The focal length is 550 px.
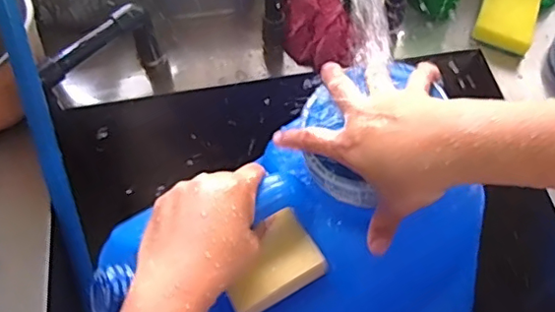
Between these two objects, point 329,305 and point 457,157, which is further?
point 329,305

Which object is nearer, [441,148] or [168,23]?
[441,148]

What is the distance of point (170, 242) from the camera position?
1.256ft

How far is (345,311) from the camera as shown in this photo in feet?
1.535

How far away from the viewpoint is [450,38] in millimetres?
734

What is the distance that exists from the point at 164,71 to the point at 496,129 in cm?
47.7

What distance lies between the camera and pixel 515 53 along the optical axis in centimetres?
67.3

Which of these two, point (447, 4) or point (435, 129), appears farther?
point (447, 4)

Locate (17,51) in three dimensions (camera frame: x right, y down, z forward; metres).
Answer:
(-0.239, -0.097, 0.524)

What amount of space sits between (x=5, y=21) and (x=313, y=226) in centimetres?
33.6

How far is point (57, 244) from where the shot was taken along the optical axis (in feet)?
1.901

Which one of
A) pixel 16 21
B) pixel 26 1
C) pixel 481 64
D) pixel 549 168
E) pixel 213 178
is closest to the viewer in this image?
pixel 549 168

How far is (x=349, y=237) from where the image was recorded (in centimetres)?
42.4

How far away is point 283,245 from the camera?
0.441 m

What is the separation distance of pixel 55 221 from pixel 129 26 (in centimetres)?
21.5

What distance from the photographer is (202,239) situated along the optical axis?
0.382m

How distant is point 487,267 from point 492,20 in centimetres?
36.7

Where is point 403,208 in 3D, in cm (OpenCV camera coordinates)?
(8.4, 3.4, 36.3)

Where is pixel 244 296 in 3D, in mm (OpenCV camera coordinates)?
(-24, 104, 423)

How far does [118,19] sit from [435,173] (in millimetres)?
396

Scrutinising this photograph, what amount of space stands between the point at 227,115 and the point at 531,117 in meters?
0.470

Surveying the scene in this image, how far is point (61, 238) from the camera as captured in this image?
0.586 meters

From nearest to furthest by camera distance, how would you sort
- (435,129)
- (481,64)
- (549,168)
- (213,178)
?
(549,168), (435,129), (213,178), (481,64)
